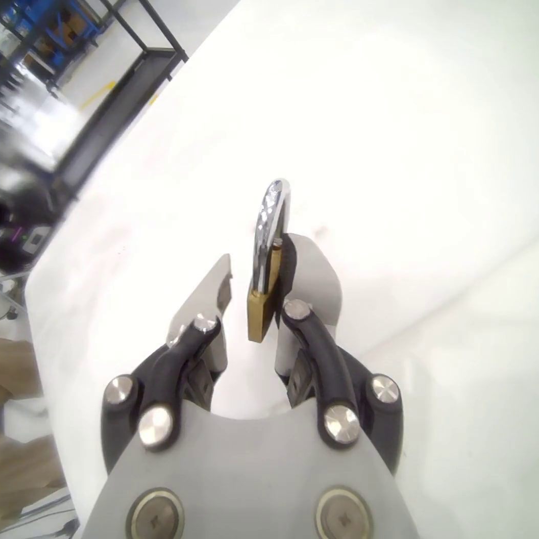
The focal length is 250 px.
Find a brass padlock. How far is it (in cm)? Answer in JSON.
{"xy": [274, 212], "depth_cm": 9.7}
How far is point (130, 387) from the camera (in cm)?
6.8
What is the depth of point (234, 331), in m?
0.178
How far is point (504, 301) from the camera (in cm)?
11.3
